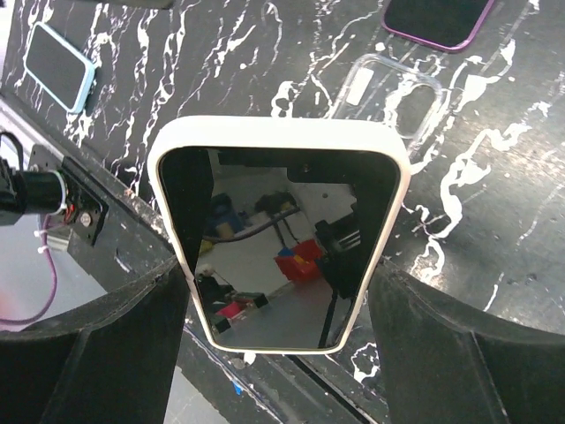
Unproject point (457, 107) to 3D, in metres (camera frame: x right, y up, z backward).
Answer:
(0.130, 0.080, -0.255)

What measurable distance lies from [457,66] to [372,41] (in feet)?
0.23

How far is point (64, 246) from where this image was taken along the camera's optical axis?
528mm

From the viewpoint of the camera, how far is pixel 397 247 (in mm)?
283

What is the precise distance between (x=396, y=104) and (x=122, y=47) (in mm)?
354

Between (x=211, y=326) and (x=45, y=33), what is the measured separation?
0.56 m

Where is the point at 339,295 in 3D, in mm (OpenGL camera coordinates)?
(22, -32, -137)

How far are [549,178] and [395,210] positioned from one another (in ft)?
0.64

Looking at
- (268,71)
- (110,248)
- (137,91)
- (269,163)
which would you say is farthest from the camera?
(110,248)

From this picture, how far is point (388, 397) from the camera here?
11.6 centimetres

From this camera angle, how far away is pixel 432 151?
26.5 cm

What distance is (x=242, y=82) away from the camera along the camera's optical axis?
0.35 meters

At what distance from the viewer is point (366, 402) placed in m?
0.31

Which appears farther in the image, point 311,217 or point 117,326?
point 311,217

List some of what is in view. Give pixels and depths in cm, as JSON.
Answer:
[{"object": "cased phone", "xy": [278, 238], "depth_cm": 11.9}]

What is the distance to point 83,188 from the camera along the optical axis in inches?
19.02

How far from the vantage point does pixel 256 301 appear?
0.14m

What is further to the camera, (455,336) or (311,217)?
(311,217)
